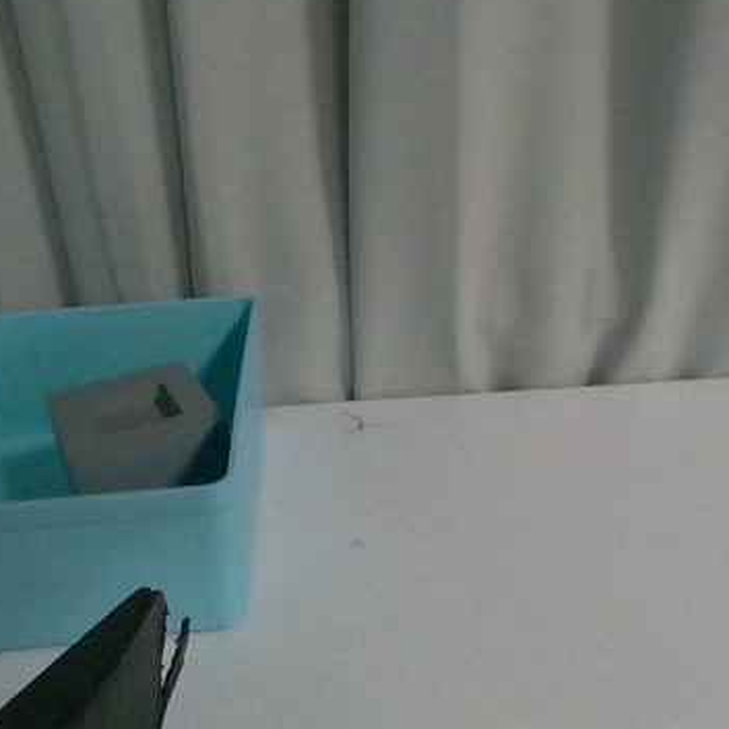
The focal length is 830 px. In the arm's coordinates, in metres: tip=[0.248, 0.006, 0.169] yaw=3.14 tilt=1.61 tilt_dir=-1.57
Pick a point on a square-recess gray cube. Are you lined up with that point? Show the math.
Square-recess gray cube: at (139, 430)
Going straight down, the gripper lands: below the picture
Error right in the picture: about -0.163 m
Error up in the picture: about 0.332 m
Picture right, in the arm's axes = (cos(yaw), sin(yaw)) = (cos(3.14), sin(3.14)) = (-1.000, 0.002)
Picture up, in the arm's axes = (-sin(yaw), cos(yaw)) = (-0.002, -1.000)
Move = error right * picture right + error up * picture up = -0.163 * (-1.000, 0.002) + 0.332 * (-0.002, -1.000) = (0.162, -0.332) m
Goal = tip + move = (0.248, 0.006) + (0.162, -0.332) = (0.410, -0.326) m
Length of the move = sqrt(0.162^2 + (-0.332)^2) = 0.369 m
Lined up (within 0.02 m)? 0.369 >= 0.02, so no
